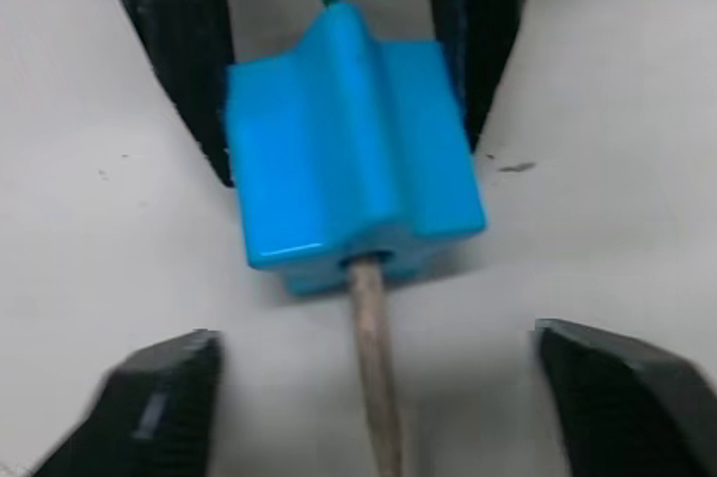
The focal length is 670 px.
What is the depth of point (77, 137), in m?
0.113
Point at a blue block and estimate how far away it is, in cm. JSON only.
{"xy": [344, 132], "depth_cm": 8.2}
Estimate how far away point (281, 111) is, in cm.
8.9
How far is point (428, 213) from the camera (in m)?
0.087
